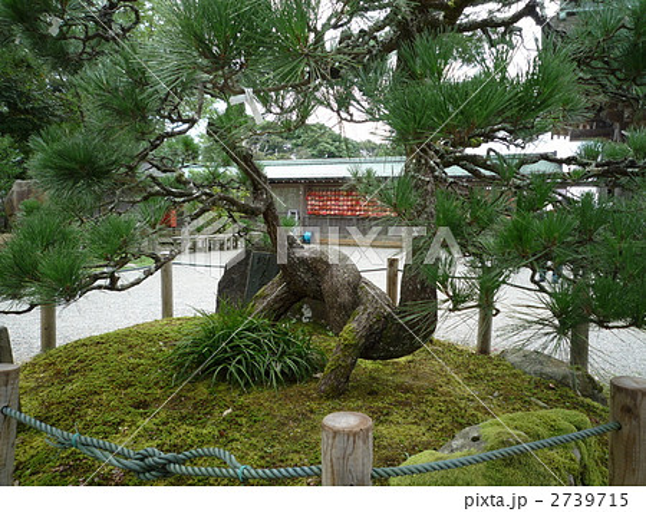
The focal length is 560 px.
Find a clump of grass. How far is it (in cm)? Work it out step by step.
Location: (247, 350)
Edges: (174, 347), (323, 356)
Size in pixels = √((323 - 174)² + (356 - 347)²) = 149 px
Physical size ≈ 72.5 cm
Depth = focal length × physical size / size in pixels = 560 × 72.5 / 149 = 272.5 cm
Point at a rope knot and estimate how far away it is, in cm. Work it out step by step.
Location: (155, 463)
Edges: (137, 463), (184, 461)
Size in pixels = √((184 - 137)² + (463 - 461)²) = 47 px
Physical size ≈ 11.9 cm
Depth = focal length × physical size / size in pixels = 560 × 11.9 / 47 = 141.8 cm
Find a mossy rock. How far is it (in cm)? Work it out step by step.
Location: (527, 463)
Edges: (389, 481), (599, 446)
Size in pixels = √((599 - 389)² + (481 - 446)²) = 213 px
Physical size ≈ 67.8 cm
Depth = focal length × physical size / size in pixels = 560 × 67.8 / 213 = 178.3 cm
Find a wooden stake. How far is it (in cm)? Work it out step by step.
Location: (346, 449)
Edges: (346, 484), (348, 412)
Size in pixels = √((348 - 346)² + (484 - 412)²) = 72 px
Physical size ≈ 16.0 cm
Depth = focal length × physical size / size in pixels = 560 × 16.0 / 72 = 124.4 cm
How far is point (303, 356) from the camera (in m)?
2.775
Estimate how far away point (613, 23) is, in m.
1.922
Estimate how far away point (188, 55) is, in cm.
166.1
